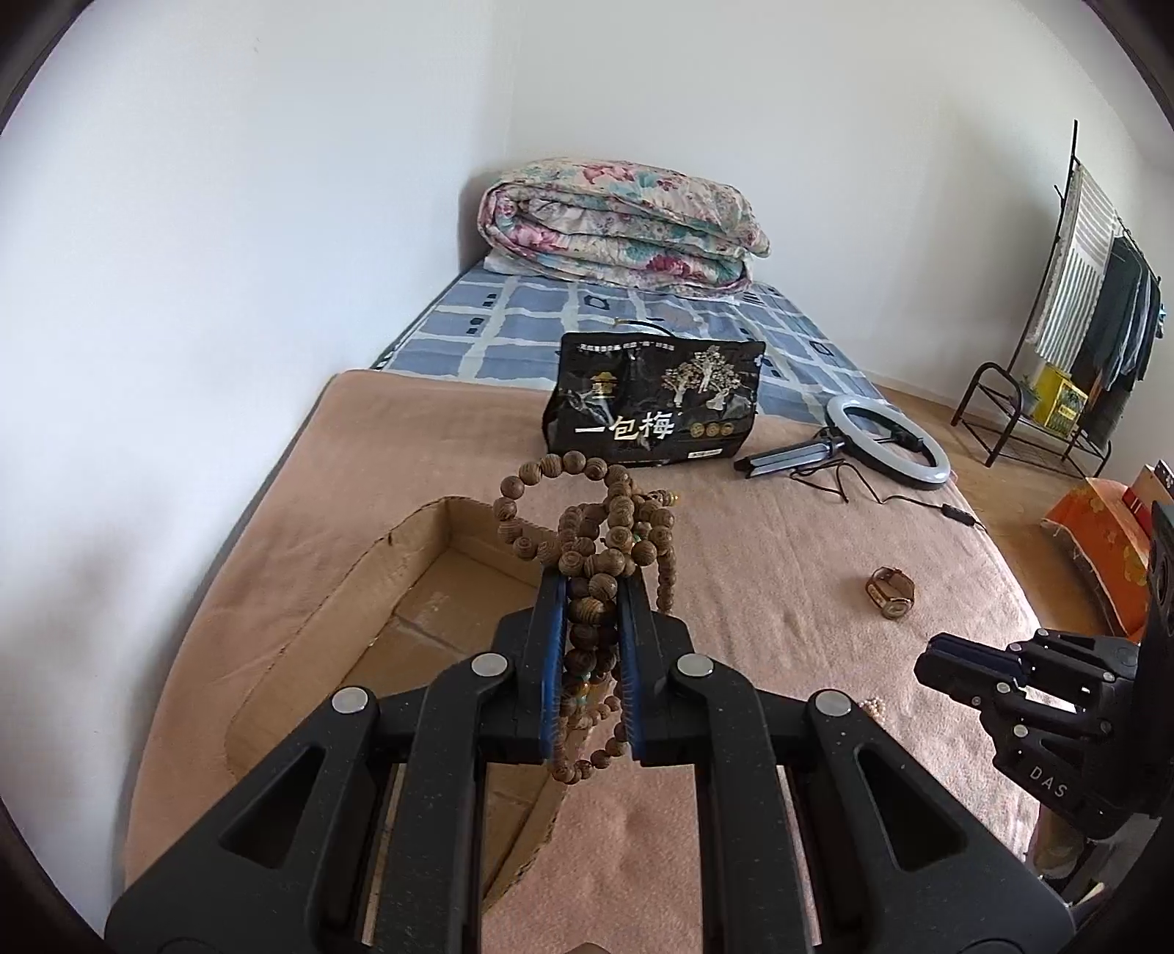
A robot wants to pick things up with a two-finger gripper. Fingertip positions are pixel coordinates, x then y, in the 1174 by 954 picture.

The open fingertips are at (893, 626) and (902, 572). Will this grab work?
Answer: Yes

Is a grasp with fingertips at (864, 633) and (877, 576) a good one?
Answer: No

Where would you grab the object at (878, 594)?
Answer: [[865, 569], [914, 618]]

